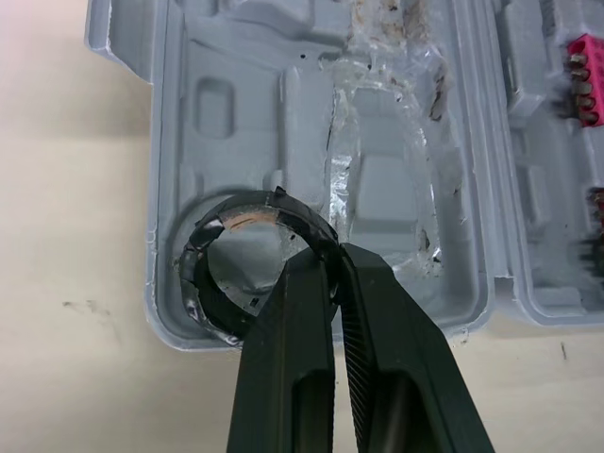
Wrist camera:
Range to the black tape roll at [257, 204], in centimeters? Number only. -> 8.5
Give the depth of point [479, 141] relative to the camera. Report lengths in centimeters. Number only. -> 15.4
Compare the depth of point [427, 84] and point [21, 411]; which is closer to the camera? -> point [21, 411]
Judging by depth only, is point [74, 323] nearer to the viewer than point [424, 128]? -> yes
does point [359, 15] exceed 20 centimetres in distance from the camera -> no
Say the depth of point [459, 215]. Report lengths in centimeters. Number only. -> 15.1
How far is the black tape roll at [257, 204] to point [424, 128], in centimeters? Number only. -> 10.0
